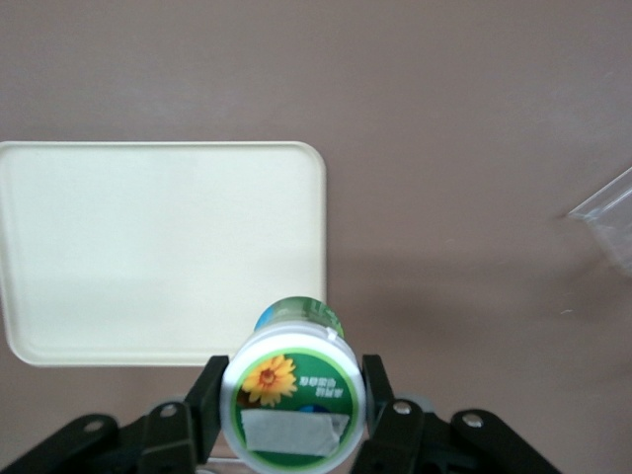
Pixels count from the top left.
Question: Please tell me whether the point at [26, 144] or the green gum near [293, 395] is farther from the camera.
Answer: point at [26, 144]

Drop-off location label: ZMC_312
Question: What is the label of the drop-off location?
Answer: The drop-off location label is ZMC_312.

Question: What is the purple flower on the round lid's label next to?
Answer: The flower on the lid's label is yellow-orange, not purple, and it is next to some white writing.

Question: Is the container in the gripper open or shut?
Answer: The container is shut, with its lid on.

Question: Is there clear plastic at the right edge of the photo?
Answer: Yes, a piece of clear plastic is partly visible at the right edge.

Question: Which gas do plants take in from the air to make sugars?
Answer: Carbon dioxide

